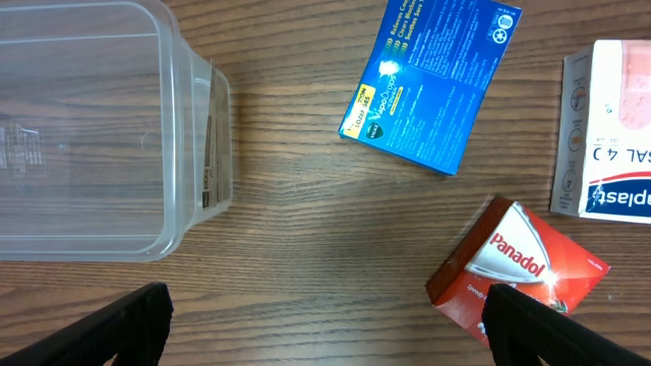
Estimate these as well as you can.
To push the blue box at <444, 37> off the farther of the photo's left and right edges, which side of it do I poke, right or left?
right

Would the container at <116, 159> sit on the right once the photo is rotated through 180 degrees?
yes

